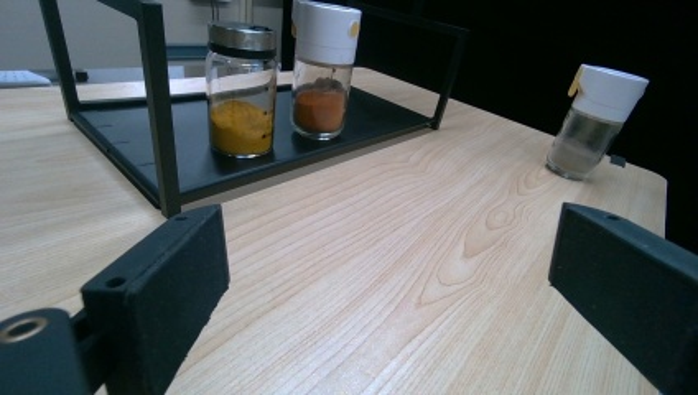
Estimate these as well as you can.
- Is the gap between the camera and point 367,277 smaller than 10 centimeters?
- Nope
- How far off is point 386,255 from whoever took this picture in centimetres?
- About 31.2 centimeters
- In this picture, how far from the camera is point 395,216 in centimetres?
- About 36.8 centimeters
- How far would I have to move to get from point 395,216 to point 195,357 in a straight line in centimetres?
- About 22.6 centimeters
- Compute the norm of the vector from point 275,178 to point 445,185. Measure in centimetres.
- About 20.8 centimeters
